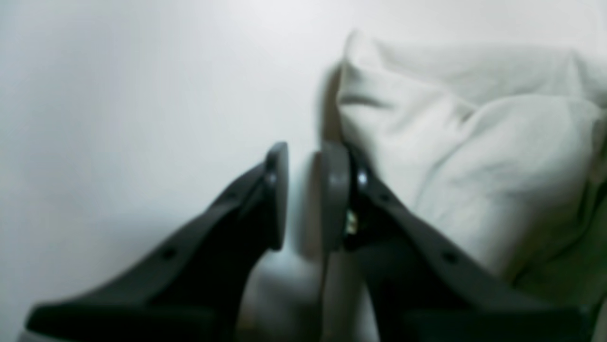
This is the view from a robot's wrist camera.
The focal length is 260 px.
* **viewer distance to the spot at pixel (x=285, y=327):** 14 cm
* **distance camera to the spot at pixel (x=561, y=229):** 14 cm
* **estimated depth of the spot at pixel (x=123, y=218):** 11 cm
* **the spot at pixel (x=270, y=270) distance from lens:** 13 cm
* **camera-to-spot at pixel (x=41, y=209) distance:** 11 cm
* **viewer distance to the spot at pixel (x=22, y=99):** 10 cm
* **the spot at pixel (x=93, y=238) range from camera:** 11 cm
